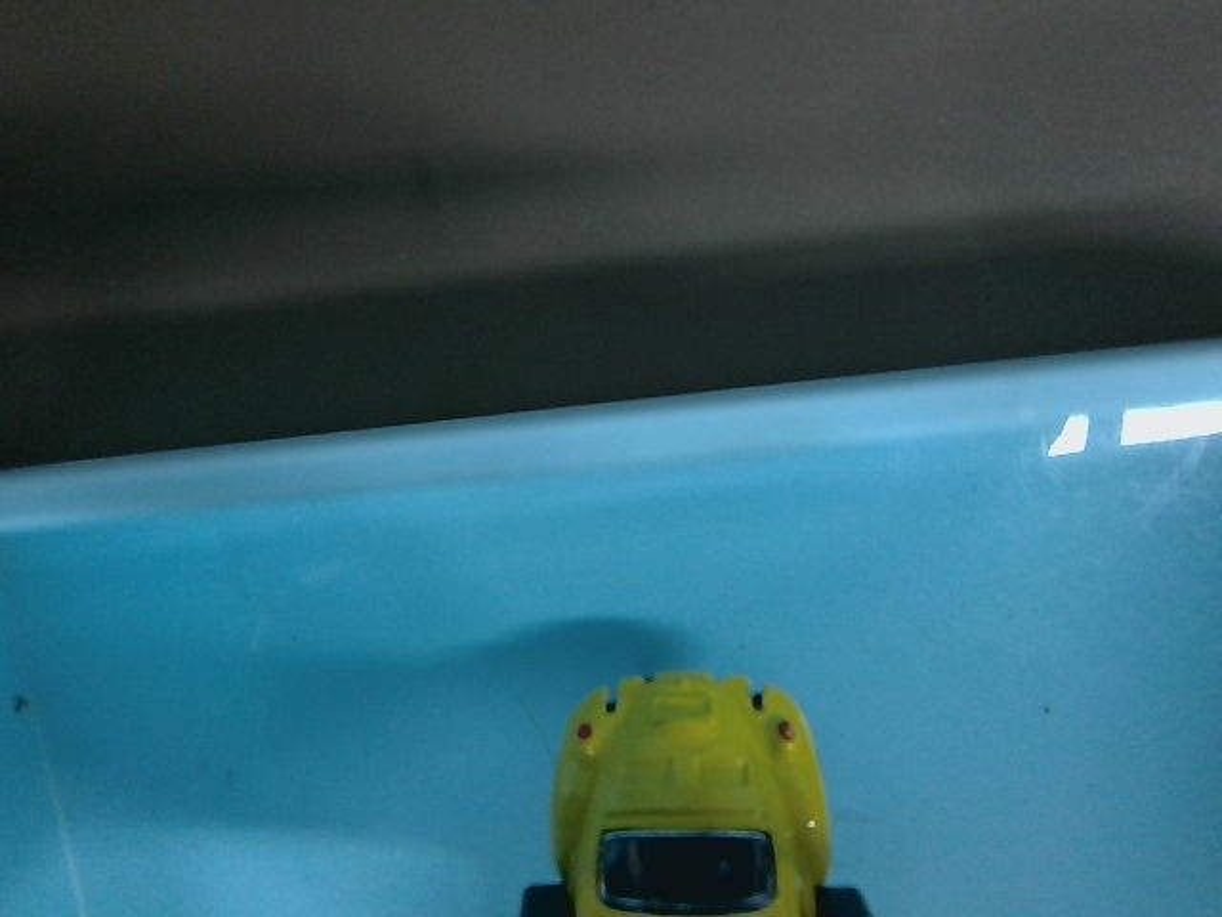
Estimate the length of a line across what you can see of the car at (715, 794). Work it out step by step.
True size ≈ 4.3 cm
Endpoints: (552, 794), (825, 794)
Size in pixels = 825 − 552 = 273 px
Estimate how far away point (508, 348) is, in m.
0.171
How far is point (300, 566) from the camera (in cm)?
18.0
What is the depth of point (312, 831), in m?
0.190
